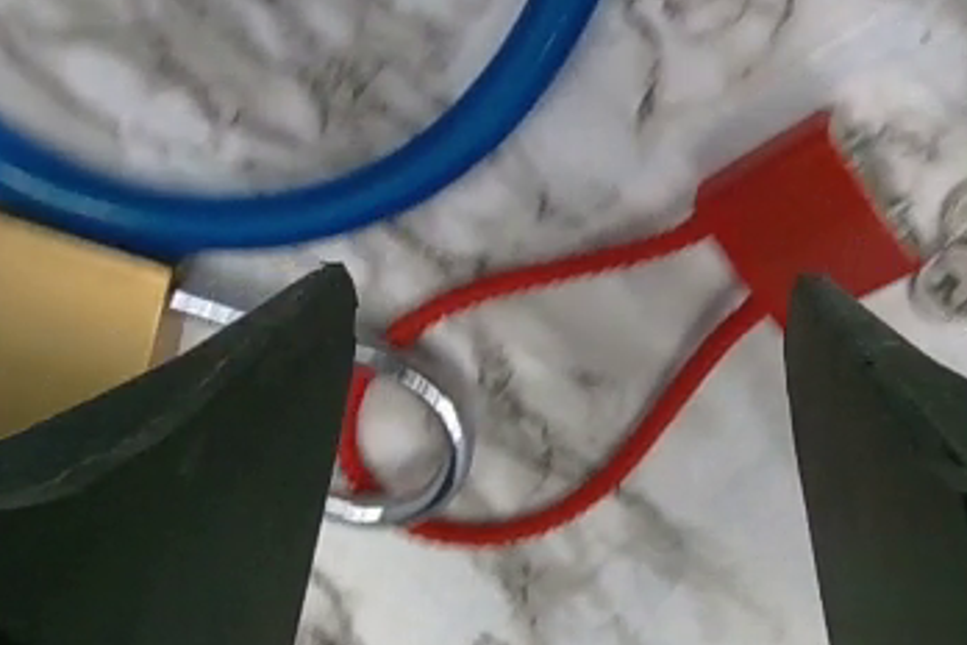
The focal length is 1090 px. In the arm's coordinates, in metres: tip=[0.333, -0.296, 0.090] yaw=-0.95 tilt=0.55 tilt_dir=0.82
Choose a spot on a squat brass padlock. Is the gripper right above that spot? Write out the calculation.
Squat brass padlock: at (48, 321)
Spot straight below the gripper: (629, 142)
Error right in the picture ≈ -0.119 m
Error up in the picture ≈ -0.036 m
Picture right, in the arm's axes = (cos(yaw), sin(yaw)) = (cos(-0.95), sin(-0.95)) = (0.582, -0.813)
Picture up, in the arm's axes = (-sin(yaw), cos(yaw)) = (0.813, 0.582)
Move = error right × picture right + error up × picture up = -0.119 × (0.582, -0.813) + (-0.036) × (0.813, 0.582) = (-0.099, 0.076) m
Target = tip + move = (0.333, -0.296) + (-0.099, 0.076) = (0.234, -0.220) m
Distance to move = √((-0.099)² + 0.076²) = 0.125 m
Lined up (within 0.02 m)? 0.125 ≥ 0.02, so no
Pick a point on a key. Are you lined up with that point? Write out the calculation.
Key: at (962, 282)
Spot straight below the gripper: (629, 142)
Error right in the picture ≈ 0.068 m
Error up in the picture ≈ -0.029 m
Picture right, in the arm's axes = (cos(yaw), sin(yaw)) = (cos(-0.95), sin(-0.95)) = (0.582, -0.813)
Picture up, in the arm's axes = (-sin(yaw), cos(yaw)) = (0.813, 0.582)
Move = error right × picture right + error up × picture up = 0.068 × (0.582, -0.813) + (-0.029) × (0.813, 0.582) = (0.016, -0.072) m
Target = tip + move = (0.333, -0.296) + (0.016, -0.072) = (0.349, -0.368) m
Distance to move = √(0.016² + (-0.072)²) = 0.074 m
Lined up (within 0.02 m)? 0.074 ≥ 0.02, so no
